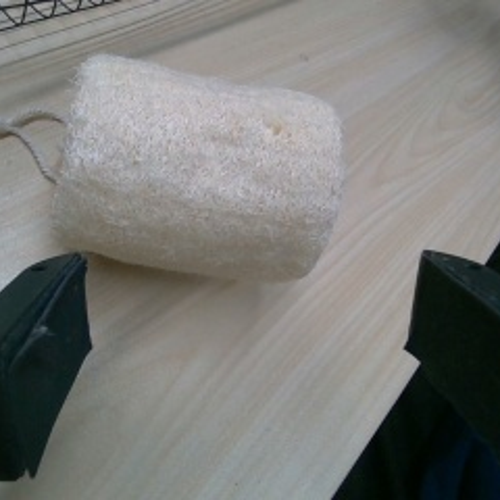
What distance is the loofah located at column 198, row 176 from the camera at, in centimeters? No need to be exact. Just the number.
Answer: 13
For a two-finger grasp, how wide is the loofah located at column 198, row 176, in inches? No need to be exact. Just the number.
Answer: 3
